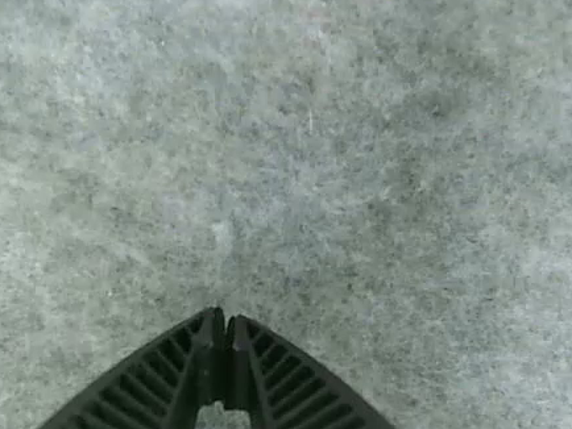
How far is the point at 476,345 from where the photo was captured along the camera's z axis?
0.475 ft

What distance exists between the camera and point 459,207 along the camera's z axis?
147 millimetres

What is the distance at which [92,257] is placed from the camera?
0.131m

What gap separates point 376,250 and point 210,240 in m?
0.039

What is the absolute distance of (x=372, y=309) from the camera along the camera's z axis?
142mm

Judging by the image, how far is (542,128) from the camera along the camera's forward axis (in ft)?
0.501

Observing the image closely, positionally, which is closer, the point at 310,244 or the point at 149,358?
the point at 149,358

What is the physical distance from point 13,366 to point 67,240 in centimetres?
3.0

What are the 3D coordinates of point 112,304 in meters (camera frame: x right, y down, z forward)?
(-0.039, 0.020, 0.131)

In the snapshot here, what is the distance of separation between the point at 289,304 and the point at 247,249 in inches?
0.64

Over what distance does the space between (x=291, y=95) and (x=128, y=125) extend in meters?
0.039

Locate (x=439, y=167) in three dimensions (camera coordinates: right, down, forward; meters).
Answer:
(0.037, -0.011, 0.148)

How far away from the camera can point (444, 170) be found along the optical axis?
0.148m

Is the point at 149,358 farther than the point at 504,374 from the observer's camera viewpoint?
No

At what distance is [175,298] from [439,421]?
0.223 feet

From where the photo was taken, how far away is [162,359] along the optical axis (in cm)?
10.7

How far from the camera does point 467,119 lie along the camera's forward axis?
0.492 feet

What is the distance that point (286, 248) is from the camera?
0.457 ft

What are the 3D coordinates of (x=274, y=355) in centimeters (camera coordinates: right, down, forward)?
(-0.2, 2.7, 11.3)

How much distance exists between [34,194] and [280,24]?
6.9 centimetres
